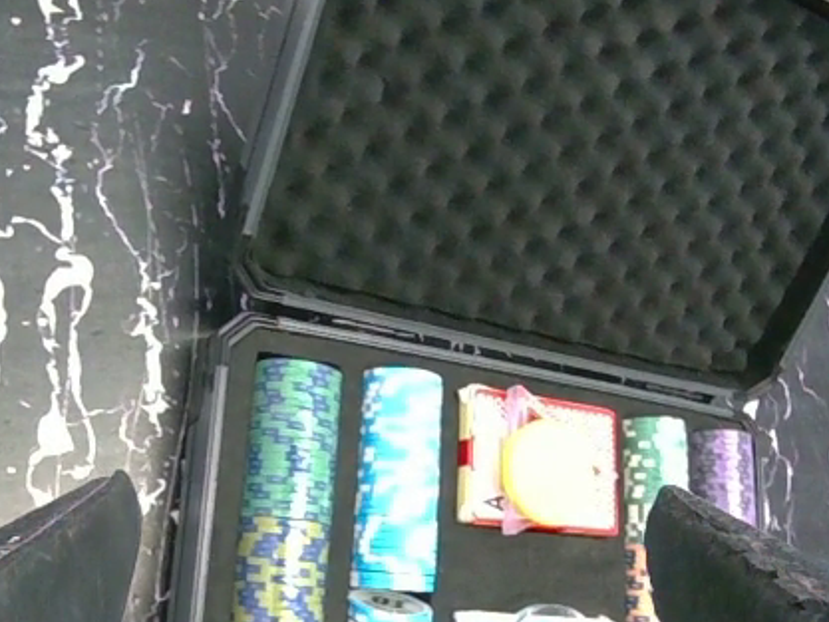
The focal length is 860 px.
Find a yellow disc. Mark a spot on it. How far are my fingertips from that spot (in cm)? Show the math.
Where the fingertips would meet: pixel (384, 496), depth ≈ 14.9 cm
Yellow disc: pixel (545, 469), depth ≈ 40.4 cm
Ahead = object depth - fingertip depth = 40.4 - 14.9 = 25.5 cm
Right of the fingertips ≈ 7.2 cm
Down from the fingertips ≈ 1.8 cm
Total distance = √(ahead² + right² + down²) = √(25.5² + 7.2² + 1.8²) = 26.6 cm
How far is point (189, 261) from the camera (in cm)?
42.2
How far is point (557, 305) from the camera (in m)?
0.453
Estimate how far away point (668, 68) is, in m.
0.415
